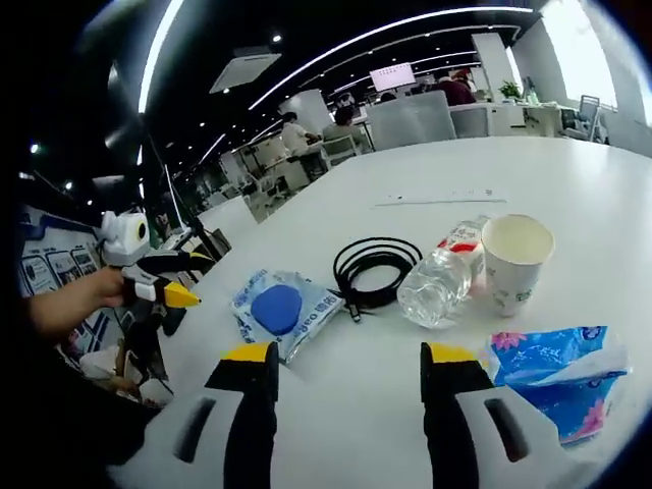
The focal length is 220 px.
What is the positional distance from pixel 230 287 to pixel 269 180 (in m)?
4.467

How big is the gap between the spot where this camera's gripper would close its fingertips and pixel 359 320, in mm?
127

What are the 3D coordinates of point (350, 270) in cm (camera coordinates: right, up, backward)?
(1.0, -3.5, -32.7)

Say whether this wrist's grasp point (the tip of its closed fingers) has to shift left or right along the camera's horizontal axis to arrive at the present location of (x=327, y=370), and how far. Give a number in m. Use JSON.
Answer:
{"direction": "left", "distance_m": 0.030}

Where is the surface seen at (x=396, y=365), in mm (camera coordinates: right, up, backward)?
(52, -117, -186)

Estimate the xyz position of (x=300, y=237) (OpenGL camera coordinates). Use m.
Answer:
(-0.105, 0.024, -0.507)

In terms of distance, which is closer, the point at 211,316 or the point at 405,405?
the point at 405,405

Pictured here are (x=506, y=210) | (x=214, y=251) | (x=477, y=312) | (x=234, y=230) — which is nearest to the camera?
(x=477, y=312)

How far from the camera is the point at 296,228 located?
566mm

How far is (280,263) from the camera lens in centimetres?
44.4

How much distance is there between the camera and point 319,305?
0.279 m

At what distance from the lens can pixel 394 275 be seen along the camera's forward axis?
0.292 meters

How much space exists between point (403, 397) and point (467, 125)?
4.473 feet

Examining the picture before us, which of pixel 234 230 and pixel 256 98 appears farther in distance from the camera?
pixel 256 98

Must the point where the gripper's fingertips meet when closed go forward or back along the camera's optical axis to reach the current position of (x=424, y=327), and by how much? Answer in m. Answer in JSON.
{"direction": "forward", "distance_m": 0.081}

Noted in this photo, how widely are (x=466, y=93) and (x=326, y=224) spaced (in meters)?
2.376

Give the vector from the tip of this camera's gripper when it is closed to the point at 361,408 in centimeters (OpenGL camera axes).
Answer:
(0.5, -9.5, -3.3)

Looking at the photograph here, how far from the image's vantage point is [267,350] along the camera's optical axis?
0.091 m

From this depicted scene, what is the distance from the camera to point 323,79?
4.403m

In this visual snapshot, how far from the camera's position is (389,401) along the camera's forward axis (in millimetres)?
157

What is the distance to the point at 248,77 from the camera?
2588 mm

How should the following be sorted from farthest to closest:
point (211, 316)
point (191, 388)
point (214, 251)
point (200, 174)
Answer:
point (200, 174)
point (214, 251)
point (211, 316)
point (191, 388)

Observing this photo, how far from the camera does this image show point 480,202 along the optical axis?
1.144ft

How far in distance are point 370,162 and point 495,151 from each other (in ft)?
1.731

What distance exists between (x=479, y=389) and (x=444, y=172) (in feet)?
1.883

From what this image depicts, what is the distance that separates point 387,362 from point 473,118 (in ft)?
4.424

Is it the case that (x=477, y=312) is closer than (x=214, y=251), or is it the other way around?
(x=477, y=312)
